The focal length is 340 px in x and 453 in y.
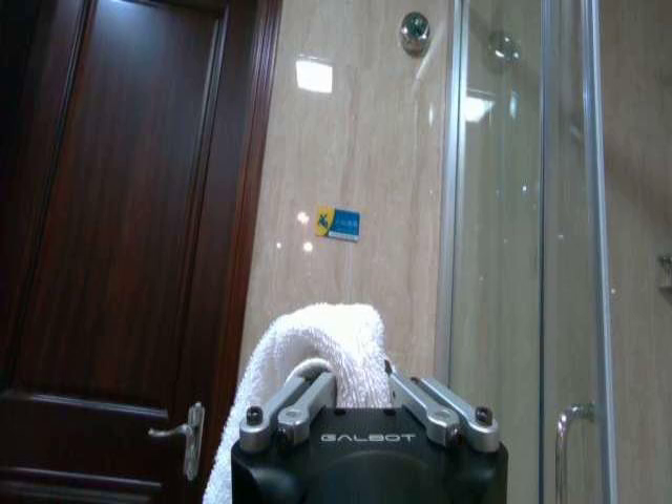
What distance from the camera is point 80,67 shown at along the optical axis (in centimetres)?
102.0

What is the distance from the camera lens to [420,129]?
3.203 ft

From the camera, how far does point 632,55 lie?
1.083 m

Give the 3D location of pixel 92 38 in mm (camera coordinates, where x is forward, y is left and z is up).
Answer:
(1035, 759, 502)

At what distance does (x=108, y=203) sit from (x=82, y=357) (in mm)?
326

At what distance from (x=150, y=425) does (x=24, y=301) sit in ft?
1.406

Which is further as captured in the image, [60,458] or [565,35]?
[60,458]

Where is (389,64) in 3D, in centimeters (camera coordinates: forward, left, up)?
(99.5, -13.7, 42.2)

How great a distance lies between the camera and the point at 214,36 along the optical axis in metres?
1.062

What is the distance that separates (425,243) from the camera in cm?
93.1

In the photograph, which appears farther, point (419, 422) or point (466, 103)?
point (466, 103)

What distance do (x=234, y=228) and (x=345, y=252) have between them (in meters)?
0.293

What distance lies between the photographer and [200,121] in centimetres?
102.6

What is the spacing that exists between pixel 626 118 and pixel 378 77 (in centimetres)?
77.1

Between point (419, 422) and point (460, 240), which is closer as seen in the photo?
point (419, 422)

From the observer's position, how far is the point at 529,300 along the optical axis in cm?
59.0

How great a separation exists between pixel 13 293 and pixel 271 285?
27.90 inches

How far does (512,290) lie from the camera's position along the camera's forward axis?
681 mm

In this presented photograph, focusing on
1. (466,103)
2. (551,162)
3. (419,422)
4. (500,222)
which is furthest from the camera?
(466,103)

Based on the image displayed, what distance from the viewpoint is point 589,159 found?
51.6 cm

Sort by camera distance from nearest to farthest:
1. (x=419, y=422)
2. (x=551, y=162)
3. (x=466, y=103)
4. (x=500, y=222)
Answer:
(x=419, y=422), (x=551, y=162), (x=500, y=222), (x=466, y=103)

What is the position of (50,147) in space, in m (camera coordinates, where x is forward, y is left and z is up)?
(0.981, 0.841, 0.239)

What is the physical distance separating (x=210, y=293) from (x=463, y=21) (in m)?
0.940
